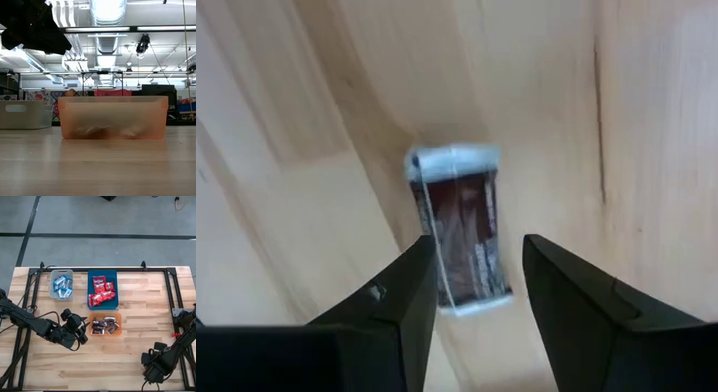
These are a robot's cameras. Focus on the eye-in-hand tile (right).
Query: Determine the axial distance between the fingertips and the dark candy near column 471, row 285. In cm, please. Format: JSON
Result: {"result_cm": 2.0}
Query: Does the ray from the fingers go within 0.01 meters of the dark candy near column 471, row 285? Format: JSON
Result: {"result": false}
